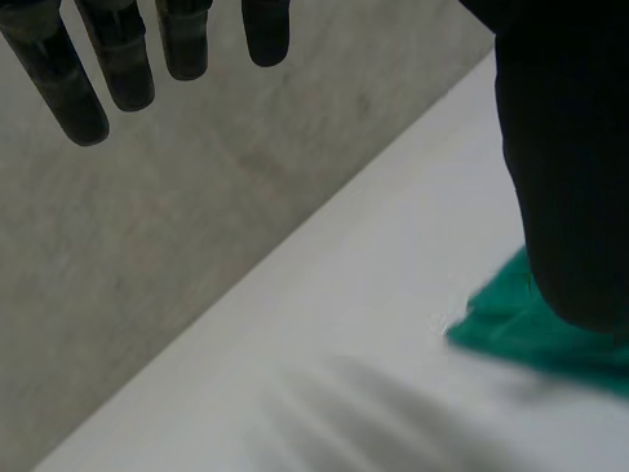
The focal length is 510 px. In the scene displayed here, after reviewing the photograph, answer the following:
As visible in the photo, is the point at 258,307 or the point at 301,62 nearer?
the point at 258,307

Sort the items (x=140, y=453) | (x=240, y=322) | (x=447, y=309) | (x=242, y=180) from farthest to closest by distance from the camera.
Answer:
(x=242, y=180), (x=240, y=322), (x=140, y=453), (x=447, y=309)

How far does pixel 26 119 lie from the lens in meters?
0.561

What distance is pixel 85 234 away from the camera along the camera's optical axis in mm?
590

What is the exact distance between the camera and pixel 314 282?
20.00 inches

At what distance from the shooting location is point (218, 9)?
649 millimetres

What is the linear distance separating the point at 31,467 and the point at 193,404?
11.11 inches

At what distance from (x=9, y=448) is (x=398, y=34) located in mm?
751

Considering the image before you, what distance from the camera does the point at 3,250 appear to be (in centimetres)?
55.4

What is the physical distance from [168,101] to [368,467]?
51.0cm

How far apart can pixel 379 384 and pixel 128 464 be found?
25.8cm

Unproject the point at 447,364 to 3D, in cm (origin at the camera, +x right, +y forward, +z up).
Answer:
(7.6, 29.2, -7.3)

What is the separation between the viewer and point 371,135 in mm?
746

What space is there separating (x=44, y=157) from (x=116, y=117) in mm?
96

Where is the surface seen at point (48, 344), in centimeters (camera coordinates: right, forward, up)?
(-31.6, 57.7, -12.9)

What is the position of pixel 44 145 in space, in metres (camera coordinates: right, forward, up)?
(-0.312, 0.569, 0.105)

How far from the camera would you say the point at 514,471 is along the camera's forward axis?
0.212 meters

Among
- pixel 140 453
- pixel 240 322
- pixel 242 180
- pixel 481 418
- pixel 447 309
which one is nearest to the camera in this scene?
pixel 481 418

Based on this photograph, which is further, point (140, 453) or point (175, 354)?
point (175, 354)

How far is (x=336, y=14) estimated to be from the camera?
0.717m

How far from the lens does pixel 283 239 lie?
2.275 feet

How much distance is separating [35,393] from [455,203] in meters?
0.516

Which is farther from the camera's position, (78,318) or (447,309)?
(78,318)
